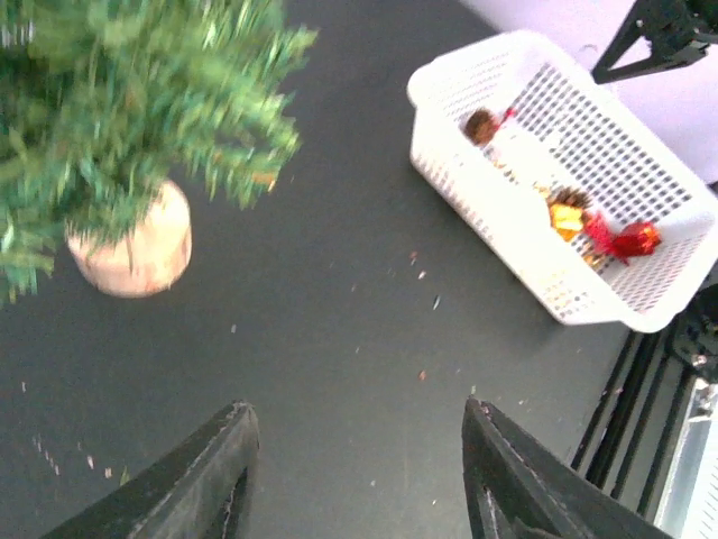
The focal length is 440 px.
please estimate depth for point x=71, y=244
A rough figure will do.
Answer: 33cm
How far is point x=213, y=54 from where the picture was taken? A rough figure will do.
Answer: 17cm
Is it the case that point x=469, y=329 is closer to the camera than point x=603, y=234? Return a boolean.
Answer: true
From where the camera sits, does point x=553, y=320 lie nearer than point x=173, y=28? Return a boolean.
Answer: false
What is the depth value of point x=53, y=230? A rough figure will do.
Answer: 18cm
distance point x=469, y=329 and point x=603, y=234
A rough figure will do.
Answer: 25cm
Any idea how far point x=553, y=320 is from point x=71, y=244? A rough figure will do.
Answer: 48cm
